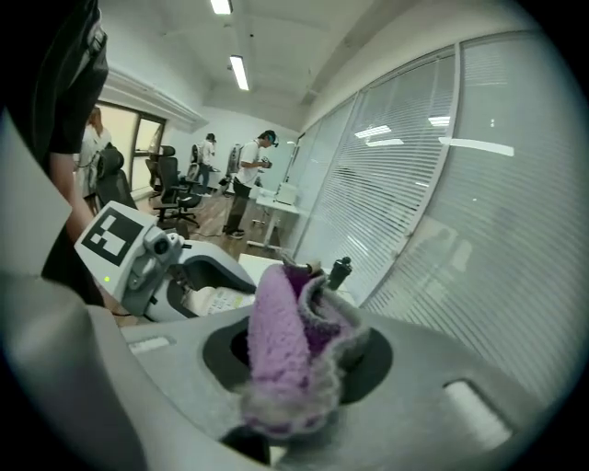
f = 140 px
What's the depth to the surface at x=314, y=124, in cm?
246.4 cm.
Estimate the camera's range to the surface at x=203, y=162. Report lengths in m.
2.723 m.
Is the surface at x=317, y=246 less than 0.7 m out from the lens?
No.
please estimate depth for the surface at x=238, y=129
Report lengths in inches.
129.1 in.
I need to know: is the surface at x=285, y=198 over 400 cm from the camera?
No.
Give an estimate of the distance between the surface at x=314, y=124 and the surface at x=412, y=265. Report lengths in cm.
310.1 cm.
